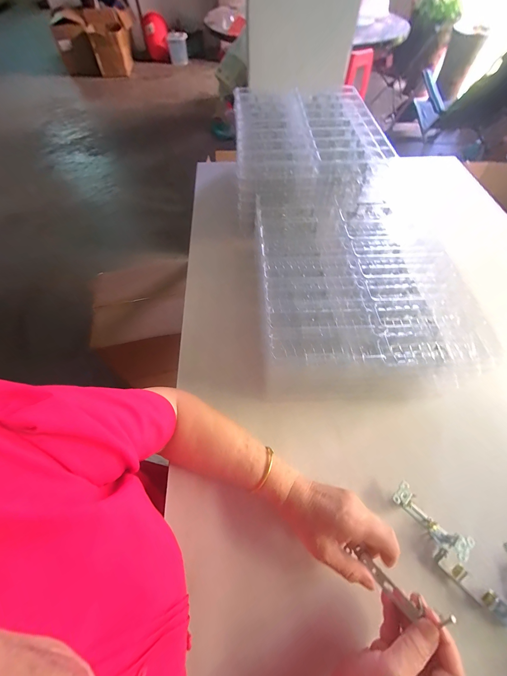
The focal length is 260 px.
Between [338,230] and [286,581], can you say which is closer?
[286,581]

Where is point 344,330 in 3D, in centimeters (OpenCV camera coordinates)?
(14.5, -0.9, 41.6)

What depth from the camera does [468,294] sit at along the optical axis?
1.399 feet

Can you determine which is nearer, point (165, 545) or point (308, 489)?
point (165, 545)

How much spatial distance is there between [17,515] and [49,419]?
0.060 metres

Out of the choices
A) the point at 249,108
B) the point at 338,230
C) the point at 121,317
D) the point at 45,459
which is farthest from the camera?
the point at 121,317

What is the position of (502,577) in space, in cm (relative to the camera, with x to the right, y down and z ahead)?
(33.4, 32.4, 32.3)

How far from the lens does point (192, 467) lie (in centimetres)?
36.3

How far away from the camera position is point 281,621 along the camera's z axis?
292 mm

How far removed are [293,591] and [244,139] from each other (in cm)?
86.9

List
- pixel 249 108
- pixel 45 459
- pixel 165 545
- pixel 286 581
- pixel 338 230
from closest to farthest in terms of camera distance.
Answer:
pixel 45 459 → pixel 165 545 → pixel 286 581 → pixel 338 230 → pixel 249 108

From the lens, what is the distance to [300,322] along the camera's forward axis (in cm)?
42.8

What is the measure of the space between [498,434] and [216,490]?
0.506 meters

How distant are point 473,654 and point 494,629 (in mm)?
40

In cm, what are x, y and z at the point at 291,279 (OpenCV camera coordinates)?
(6.9, -10.4, 48.3)

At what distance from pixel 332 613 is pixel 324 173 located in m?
0.768

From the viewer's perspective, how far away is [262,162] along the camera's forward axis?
0.610 meters

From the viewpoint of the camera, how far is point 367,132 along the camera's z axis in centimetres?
67.8

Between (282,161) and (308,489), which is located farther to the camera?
(282,161)

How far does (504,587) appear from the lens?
0.315 m

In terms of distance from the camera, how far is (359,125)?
0.692 metres

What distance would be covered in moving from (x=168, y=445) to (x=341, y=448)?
27.7 cm

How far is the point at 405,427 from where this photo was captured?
444mm
